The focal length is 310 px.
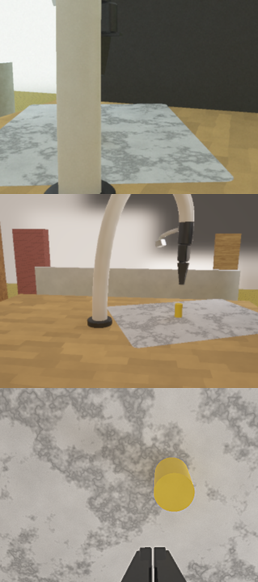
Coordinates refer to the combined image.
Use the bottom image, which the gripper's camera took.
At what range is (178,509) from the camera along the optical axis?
9.14 inches

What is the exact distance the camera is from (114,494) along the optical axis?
0.290m

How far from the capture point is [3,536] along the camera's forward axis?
31.3 centimetres

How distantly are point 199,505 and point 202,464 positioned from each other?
0.039m

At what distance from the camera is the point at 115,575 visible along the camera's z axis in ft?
1.036

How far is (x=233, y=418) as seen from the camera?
259 millimetres

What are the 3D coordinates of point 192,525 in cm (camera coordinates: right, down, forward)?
(6.0, 3.8, 29.2)

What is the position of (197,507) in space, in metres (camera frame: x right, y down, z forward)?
(0.063, 0.021, 0.286)

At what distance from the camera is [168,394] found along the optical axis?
0.848ft

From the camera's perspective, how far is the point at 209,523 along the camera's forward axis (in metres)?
0.290

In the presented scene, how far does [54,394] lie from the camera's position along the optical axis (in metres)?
0.268
